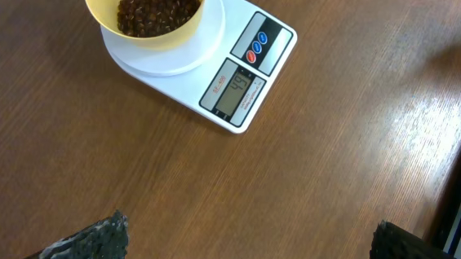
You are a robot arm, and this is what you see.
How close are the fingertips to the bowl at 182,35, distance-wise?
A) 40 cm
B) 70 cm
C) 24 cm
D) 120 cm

C) 24 cm

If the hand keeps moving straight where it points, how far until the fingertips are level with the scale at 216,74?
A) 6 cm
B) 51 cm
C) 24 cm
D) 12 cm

C) 24 cm

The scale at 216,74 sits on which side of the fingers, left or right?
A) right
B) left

B) left

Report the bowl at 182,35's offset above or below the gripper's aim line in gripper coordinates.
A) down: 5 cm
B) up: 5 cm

B) up: 5 cm

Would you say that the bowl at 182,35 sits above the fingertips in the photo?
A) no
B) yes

B) yes

